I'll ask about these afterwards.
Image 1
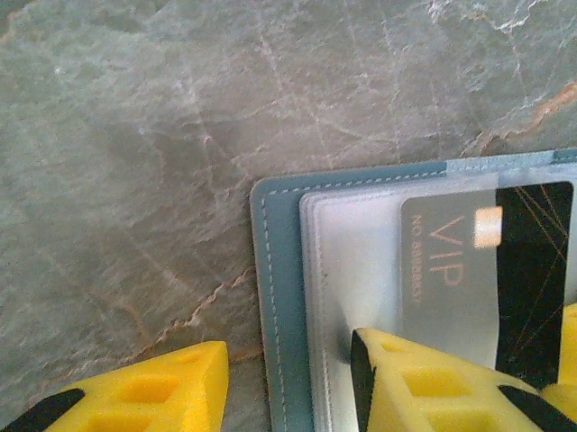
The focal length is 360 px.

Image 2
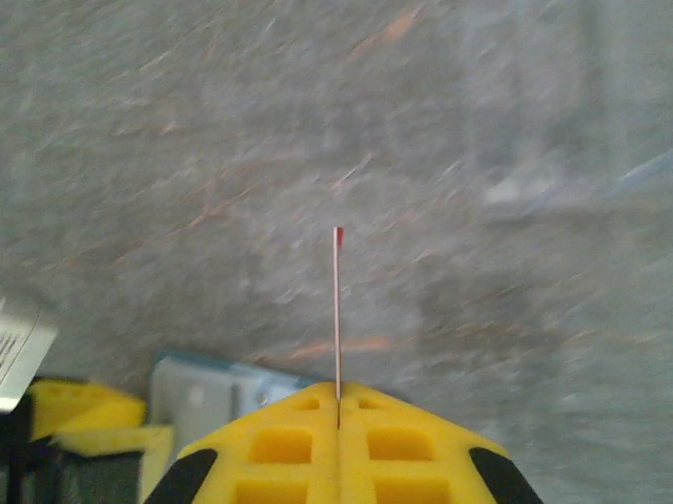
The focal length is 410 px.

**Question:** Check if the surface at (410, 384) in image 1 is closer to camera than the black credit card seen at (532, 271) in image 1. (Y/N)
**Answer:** Y

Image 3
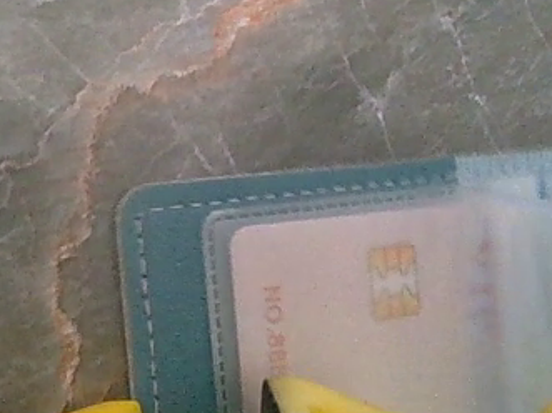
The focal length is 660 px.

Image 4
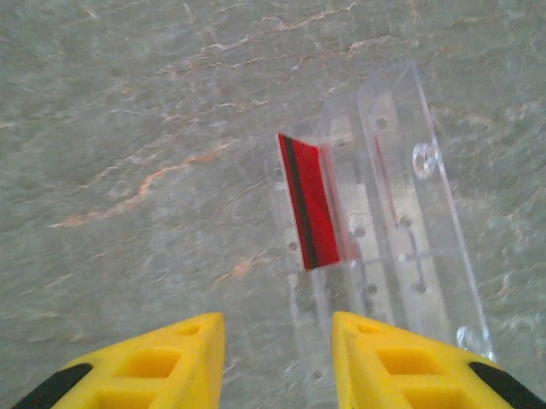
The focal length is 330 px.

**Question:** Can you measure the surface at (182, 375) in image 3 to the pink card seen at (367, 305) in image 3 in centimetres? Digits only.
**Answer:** 3

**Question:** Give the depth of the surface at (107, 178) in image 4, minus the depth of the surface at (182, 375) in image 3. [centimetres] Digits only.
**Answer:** 21

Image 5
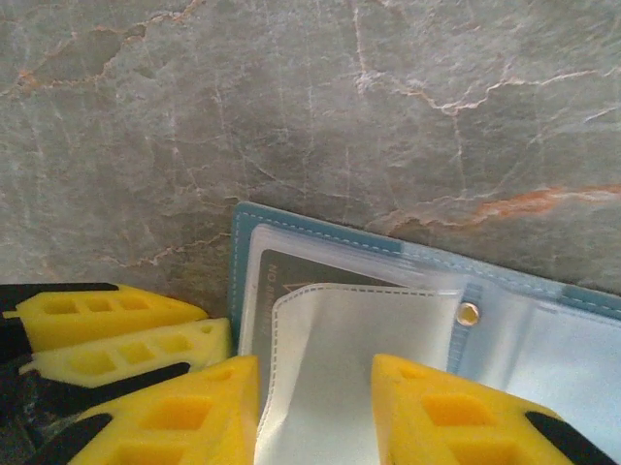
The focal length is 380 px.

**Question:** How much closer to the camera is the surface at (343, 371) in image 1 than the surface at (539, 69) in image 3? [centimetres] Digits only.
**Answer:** 3

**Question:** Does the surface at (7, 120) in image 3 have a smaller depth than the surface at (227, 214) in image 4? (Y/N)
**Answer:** Y

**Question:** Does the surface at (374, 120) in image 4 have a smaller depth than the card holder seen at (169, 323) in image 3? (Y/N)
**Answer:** N

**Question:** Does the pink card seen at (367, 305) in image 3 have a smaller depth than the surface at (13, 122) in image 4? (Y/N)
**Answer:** Y

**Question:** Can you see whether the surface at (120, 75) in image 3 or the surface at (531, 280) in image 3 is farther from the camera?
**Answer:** surface at (531, 280) in image 3

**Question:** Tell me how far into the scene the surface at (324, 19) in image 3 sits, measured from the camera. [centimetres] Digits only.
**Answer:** 11

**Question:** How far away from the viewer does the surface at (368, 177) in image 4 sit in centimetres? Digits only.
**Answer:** 26

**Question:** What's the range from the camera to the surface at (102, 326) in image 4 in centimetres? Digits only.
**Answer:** 28

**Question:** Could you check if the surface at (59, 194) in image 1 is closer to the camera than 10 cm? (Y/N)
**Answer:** Y

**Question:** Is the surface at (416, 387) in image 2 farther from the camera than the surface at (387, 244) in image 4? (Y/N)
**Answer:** N

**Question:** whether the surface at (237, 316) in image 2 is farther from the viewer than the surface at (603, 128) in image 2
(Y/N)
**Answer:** Y

